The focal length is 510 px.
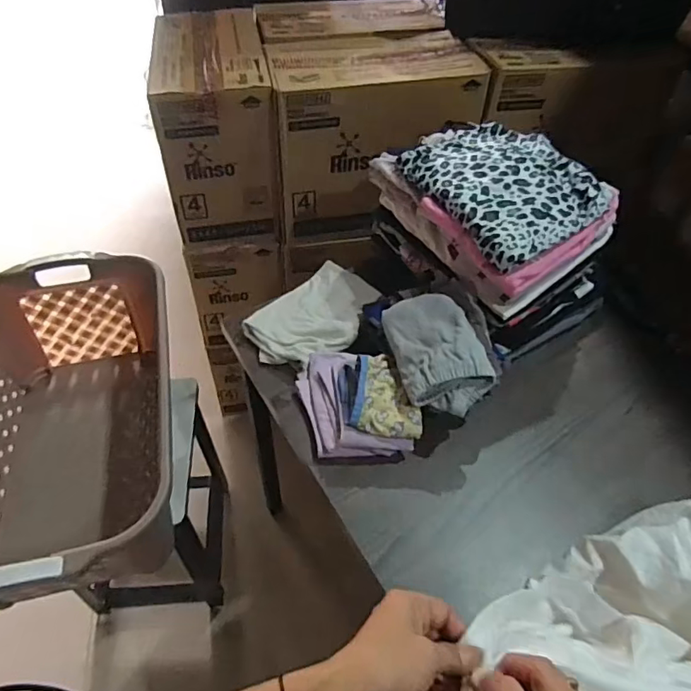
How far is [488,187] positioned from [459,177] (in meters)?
0.044

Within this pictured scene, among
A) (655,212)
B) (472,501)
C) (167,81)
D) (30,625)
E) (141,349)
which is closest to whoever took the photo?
(472,501)

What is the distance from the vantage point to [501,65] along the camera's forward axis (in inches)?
34.25

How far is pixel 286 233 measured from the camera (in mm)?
1070

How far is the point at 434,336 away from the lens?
2.277 ft

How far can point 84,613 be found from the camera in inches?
49.69

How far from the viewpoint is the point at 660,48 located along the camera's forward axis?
975mm

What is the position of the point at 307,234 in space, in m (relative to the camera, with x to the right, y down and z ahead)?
(-0.085, -0.247, 1.086)

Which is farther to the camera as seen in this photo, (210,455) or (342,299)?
(210,455)

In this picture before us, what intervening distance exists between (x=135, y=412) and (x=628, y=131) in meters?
1.182

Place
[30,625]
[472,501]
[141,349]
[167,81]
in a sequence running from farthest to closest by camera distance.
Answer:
[30,625], [141,349], [167,81], [472,501]

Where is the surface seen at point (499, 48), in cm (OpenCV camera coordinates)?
(30.5, -59.3, 96.5)

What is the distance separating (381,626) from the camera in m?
0.389

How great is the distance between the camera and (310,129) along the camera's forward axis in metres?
0.894

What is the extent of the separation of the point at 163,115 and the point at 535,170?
2.012 ft

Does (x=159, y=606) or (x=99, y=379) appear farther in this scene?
(x=159, y=606)

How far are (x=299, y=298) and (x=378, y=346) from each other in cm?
17.1

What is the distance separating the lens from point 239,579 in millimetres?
1318

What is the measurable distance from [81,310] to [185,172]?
0.351m

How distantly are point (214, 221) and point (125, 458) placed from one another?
497 mm

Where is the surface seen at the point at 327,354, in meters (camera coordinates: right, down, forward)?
(-0.030, 0.010, 0.795)

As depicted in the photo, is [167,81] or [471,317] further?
[167,81]

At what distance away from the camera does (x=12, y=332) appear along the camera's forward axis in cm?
99.8
